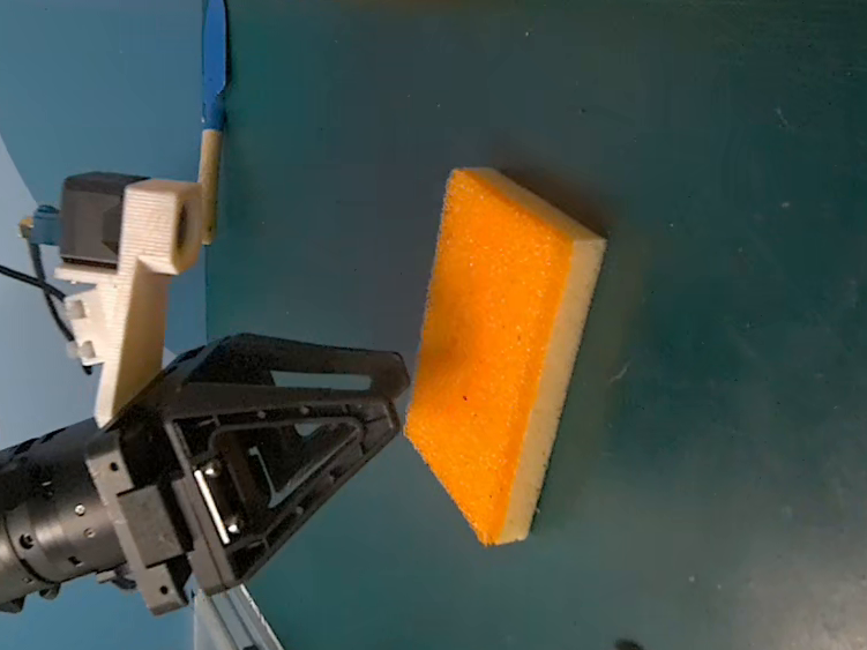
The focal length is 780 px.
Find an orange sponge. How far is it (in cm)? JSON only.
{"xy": [520, 256], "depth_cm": 26.9}
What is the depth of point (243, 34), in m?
0.617
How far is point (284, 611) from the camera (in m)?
0.564
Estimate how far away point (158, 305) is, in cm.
28.1
